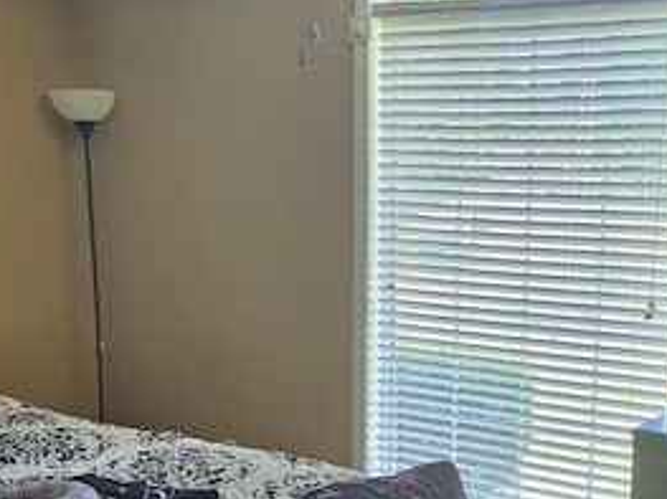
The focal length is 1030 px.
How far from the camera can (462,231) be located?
12.0 feet

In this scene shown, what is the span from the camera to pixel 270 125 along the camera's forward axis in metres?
4.11

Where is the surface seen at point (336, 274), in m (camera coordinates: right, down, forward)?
(0.01, 0.10, 3.97)

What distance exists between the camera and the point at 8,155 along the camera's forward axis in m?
4.42

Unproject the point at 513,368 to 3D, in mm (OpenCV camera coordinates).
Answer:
(635, 420, 3578)

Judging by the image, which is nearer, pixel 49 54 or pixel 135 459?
pixel 135 459

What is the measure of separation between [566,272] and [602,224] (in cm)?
20

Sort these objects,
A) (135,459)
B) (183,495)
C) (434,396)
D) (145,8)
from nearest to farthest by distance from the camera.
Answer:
(183,495) → (135,459) → (434,396) → (145,8)

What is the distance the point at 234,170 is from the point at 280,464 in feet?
5.11

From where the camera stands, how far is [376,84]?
3.84m

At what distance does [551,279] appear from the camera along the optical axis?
3473 mm

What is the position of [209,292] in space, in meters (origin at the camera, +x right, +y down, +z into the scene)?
(-0.51, 0.19, 4.34)

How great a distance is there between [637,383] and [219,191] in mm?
1870

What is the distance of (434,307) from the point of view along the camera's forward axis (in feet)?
12.3

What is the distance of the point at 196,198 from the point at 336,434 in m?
1.14

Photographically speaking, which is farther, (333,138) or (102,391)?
(102,391)

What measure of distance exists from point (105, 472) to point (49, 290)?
175cm

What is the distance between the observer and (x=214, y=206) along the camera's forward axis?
430 cm

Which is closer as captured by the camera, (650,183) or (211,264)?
(650,183)

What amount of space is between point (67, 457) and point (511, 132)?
178cm

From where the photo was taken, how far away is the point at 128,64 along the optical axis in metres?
4.53

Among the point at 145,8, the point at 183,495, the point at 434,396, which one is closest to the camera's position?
the point at 183,495

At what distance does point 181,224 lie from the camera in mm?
4399
